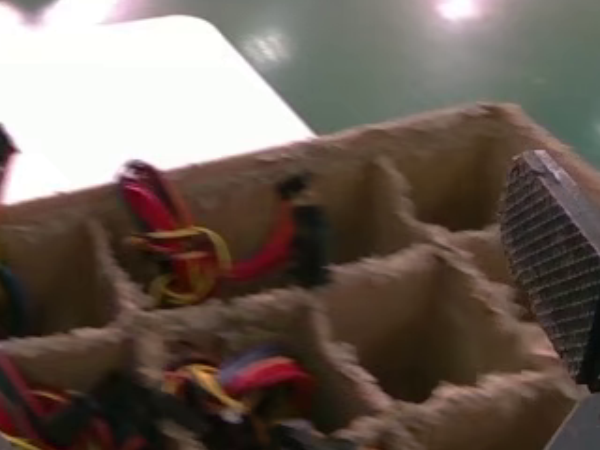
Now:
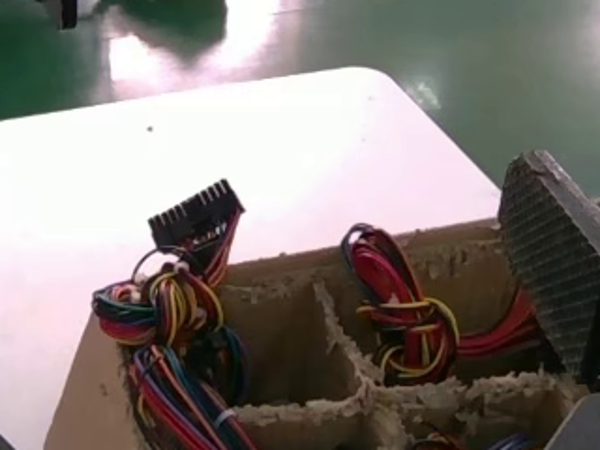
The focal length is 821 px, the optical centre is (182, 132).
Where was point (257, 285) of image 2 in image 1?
[33, 224]
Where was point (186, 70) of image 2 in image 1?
[27, 24]
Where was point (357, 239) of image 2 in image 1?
[128, 174]
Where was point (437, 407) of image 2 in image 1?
[200, 327]
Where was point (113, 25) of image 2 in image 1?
out of view
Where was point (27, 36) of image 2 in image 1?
out of view
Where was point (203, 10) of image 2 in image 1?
out of view
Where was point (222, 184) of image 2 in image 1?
out of view
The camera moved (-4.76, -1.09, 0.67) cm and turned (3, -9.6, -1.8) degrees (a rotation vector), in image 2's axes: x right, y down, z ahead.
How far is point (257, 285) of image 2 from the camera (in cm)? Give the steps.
Same point in image 1: (33, 224)
Lens distortion: small
With the camera's turn undone = (33, 224) rotated by (-3, 9.6, 1.8) degrees = (168, 263)
Shift in x = 168 - 257 = -89 px
Pixels from centre = 168 - 182 = -14 px
Depth = (focal length * move right - pixels from centre * move ahead) / shift = (821 * (-4.76) - (-14) * 0.67) / (-89) = (-3907.96 - (-9.38)) / (-89) = -3898.58 / (-89) = 43.8 cm
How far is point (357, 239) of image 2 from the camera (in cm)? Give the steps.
Same point in image 1: (128, 174)
Lens distortion: small
With the camera's turn undone = (128, 174) rotated by (-3, 9.6, 1.8) degrees = (264, 218)
Shift in x = 264 - 357 = -93 px
Pixels from centre = 264 - 182 = 82 px
Depth = (focal length * move right - pixels from centre * move ahead) / shift = (821 * (-4.76) - 82 * 0.67) / (-93) = (-3907.96 - 54.94) / (-93) = -3962.9 / (-93) = 42.6 cm
